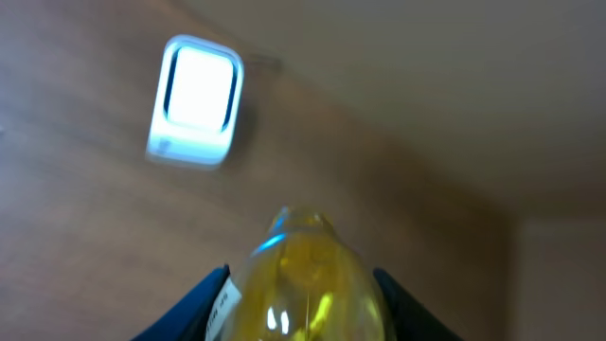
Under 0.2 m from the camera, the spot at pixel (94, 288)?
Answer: Nope
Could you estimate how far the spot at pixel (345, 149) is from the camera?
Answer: ~0.534 m
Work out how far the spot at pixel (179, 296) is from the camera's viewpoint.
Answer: ~0.359 m
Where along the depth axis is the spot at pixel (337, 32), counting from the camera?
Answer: ~0.369 m
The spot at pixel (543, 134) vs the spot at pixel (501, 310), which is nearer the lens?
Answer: The spot at pixel (543, 134)
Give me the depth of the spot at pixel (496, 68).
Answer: ~0.344 m
